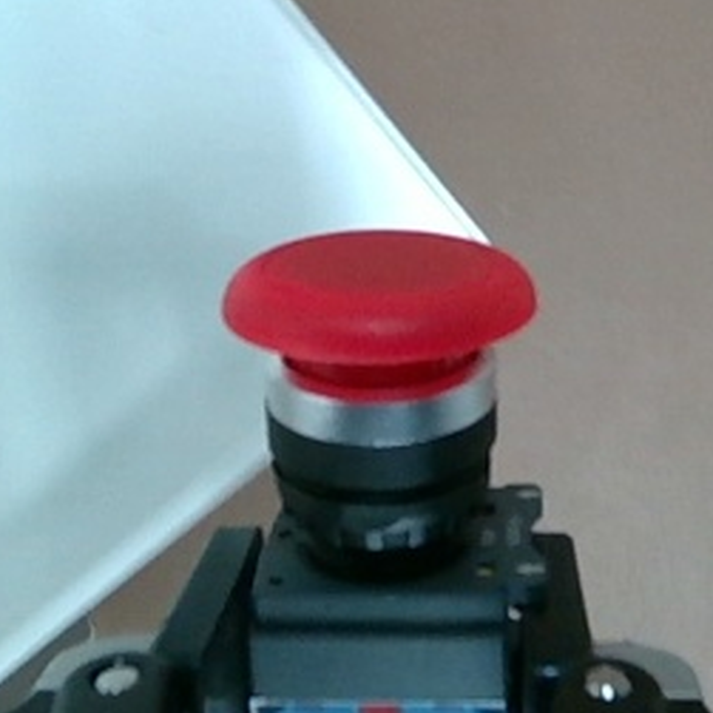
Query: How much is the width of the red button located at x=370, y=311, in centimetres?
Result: About 3.9 cm
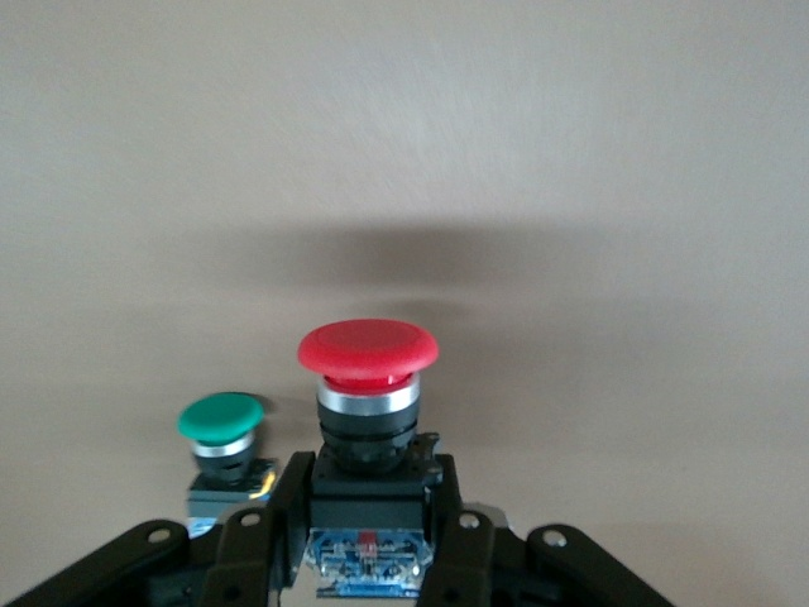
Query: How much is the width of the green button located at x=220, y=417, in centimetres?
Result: About 3.8 cm
